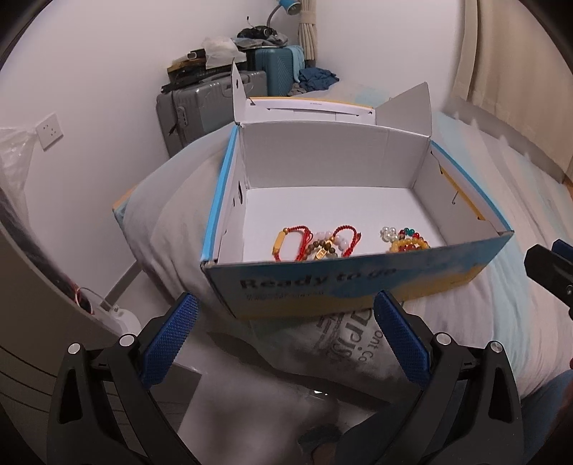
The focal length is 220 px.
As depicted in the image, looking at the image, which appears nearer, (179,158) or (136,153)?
(179,158)

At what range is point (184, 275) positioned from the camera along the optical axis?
0.32 meters

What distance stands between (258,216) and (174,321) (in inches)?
10.07

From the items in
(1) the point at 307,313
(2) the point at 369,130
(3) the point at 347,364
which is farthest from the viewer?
(2) the point at 369,130

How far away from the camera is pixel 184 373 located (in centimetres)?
51.8

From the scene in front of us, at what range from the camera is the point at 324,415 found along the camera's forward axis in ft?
1.75

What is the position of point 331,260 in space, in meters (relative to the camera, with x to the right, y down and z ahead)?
(0.030, 0.017, 0.143)

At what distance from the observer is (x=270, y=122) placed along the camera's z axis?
0.948ft

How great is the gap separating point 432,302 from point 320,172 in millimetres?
268

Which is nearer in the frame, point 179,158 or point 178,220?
point 178,220

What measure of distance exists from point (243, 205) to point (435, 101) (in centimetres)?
136.0

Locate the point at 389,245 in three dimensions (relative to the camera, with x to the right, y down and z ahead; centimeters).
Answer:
(15.2, 1.6, 29.6)

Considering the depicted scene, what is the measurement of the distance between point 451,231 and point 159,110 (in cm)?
99.6

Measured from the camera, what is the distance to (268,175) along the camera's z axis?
356 millimetres

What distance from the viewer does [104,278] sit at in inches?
27.61

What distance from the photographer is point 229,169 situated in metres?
0.21

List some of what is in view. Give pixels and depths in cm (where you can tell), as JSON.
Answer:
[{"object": "teal suitcase", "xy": [279, 68], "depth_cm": 85.5}, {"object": "wall socket", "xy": [48, 130]}, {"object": "bed", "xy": [486, 274]}, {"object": "grey suitcase", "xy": [201, 104], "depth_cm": 60.0}, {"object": "open cardboard box", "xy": [358, 282], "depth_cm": 17.4}, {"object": "tied cream curtain", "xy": [307, 32]}]

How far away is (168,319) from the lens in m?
0.08
